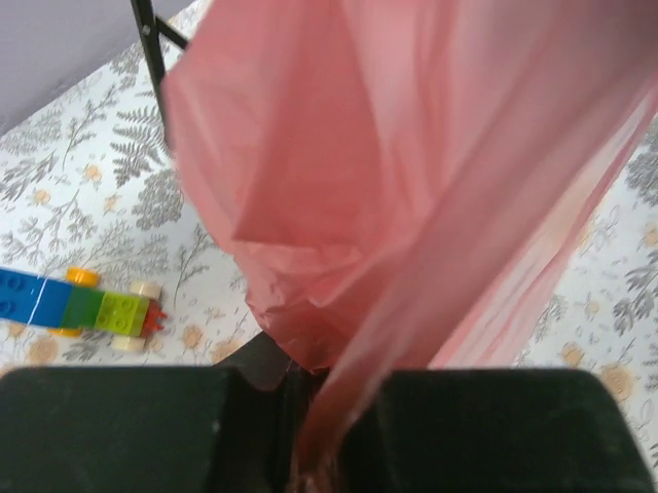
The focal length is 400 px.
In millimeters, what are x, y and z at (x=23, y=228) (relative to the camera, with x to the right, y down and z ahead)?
(-306, -22, 409)

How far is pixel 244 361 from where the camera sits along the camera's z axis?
8.1cm

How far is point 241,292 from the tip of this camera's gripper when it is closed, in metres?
0.24

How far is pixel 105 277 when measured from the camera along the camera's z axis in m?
0.39

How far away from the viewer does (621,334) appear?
0.35 metres

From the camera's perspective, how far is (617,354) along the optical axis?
343 mm

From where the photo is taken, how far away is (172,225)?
400 mm

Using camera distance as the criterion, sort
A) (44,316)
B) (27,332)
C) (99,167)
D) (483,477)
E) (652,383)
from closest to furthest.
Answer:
(483,477) → (44,316) → (652,383) → (27,332) → (99,167)

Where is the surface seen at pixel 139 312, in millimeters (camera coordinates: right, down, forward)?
(-153, 53, 339)

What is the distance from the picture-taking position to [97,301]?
0.32 metres

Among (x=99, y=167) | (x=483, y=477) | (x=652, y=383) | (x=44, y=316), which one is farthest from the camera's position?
(x=99, y=167)

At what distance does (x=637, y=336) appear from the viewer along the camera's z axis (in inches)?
13.61

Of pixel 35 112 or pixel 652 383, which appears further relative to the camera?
pixel 35 112

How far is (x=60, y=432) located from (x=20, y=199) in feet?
1.62

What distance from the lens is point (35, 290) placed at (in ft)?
0.85

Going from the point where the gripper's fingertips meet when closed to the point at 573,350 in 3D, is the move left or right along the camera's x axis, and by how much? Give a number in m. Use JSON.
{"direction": "right", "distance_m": 0.220}

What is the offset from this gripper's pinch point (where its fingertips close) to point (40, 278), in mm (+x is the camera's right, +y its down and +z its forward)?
(-183, 1, 112)

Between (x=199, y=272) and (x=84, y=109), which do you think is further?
(x=84, y=109)

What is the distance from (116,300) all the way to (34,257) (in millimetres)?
140

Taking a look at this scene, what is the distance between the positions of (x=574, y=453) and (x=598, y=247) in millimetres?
414

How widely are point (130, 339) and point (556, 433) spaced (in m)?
0.37

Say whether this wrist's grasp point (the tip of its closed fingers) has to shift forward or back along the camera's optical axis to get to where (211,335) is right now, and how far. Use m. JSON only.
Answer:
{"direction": "forward", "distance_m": 0.220}

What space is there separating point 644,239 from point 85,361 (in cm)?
52.8

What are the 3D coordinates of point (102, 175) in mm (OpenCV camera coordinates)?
(-229, -79, 420)

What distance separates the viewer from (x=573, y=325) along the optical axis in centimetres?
35.1

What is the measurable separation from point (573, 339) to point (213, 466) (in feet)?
1.28

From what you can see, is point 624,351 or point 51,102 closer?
point 624,351
